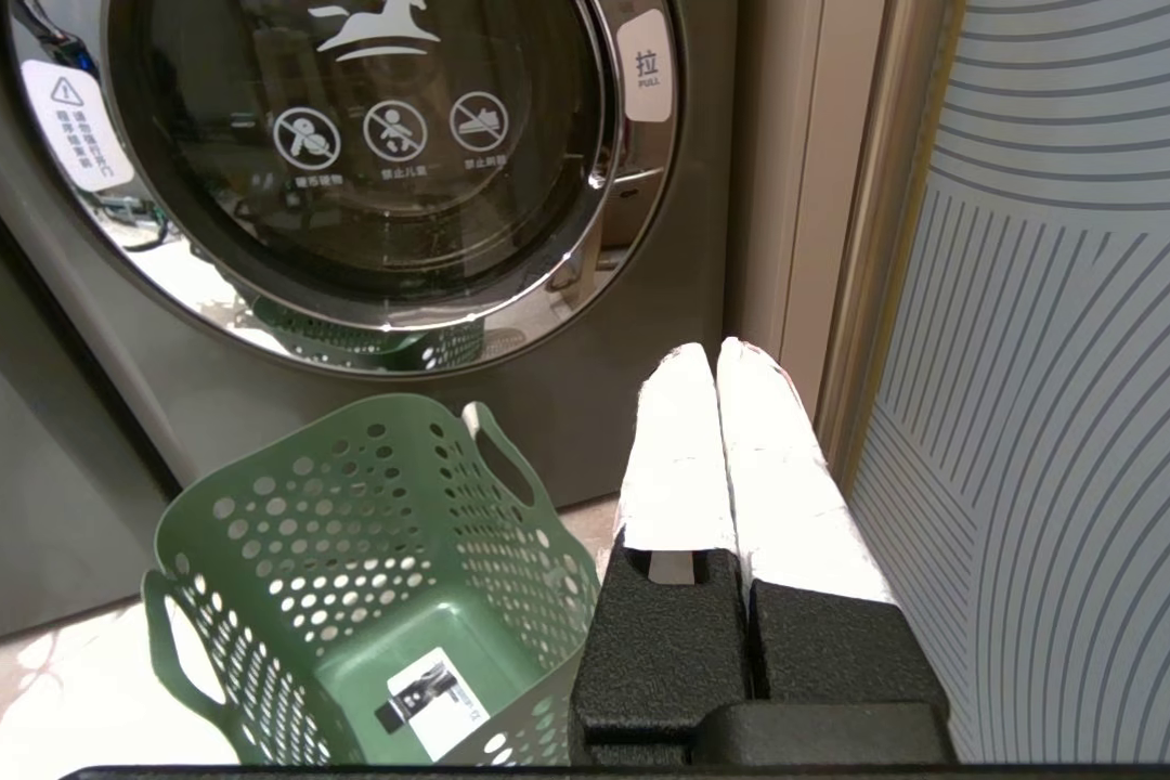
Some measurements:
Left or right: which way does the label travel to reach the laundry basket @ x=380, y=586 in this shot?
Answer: Right.
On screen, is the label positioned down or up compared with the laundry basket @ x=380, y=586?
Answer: Up.
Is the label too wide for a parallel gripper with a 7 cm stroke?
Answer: No.
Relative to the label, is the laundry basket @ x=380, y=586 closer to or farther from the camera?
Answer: Farther.
